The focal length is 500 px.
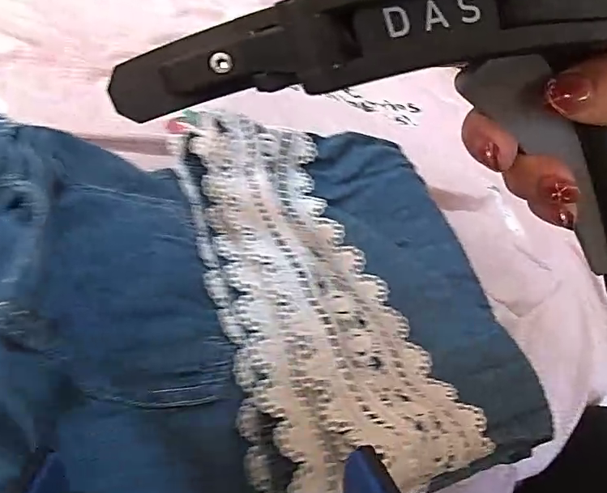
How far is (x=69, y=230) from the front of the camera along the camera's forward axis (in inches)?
6.81

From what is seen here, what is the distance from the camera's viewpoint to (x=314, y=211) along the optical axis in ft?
0.817

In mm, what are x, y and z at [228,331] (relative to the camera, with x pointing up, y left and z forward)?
(-33, 29, 190)

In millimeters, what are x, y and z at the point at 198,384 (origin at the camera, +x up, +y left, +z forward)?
(-48, 37, 168)

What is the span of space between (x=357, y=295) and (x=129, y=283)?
0.336 ft

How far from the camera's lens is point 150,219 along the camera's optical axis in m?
0.204

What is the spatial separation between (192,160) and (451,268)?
15.6cm

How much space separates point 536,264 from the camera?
41.3 centimetres

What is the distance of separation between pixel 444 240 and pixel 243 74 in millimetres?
209

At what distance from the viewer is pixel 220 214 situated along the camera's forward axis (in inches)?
8.90

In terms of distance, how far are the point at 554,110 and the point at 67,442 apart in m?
0.172

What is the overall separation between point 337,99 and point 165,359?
0.381m

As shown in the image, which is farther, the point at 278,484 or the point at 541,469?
the point at 541,469

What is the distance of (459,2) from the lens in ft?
0.312

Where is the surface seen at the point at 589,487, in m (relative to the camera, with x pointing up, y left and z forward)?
(-0.151, -0.209, 0.277)

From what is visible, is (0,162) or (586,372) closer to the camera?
(0,162)

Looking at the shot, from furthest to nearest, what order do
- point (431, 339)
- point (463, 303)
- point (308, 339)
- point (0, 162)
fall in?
1. point (463, 303)
2. point (431, 339)
3. point (308, 339)
4. point (0, 162)

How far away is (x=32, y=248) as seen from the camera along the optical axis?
0.392ft

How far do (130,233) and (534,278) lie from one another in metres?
0.335

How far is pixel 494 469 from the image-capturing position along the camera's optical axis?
264mm

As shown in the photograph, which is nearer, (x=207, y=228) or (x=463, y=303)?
(x=207, y=228)

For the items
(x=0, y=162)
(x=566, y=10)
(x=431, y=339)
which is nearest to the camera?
(x=566, y=10)

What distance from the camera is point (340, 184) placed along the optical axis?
10.92 inches
